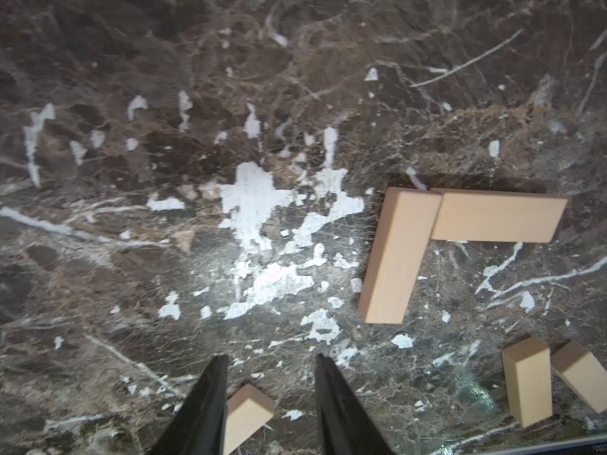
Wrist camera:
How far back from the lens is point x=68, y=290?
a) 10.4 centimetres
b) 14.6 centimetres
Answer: b) 14.6 centimetres
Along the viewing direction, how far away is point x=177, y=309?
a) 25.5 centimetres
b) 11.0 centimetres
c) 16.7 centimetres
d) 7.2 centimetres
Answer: c) 16.7 centimetres
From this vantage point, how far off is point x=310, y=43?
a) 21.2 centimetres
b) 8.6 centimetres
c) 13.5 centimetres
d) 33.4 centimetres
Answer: c) 13.5 centimetres
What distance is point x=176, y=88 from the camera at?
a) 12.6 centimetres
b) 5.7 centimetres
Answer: a) 12.6 centimetres
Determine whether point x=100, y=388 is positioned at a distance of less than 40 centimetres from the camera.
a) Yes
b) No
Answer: a) Yes
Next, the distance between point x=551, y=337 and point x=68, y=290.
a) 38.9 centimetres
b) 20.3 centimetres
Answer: a) 38.9 centimetres
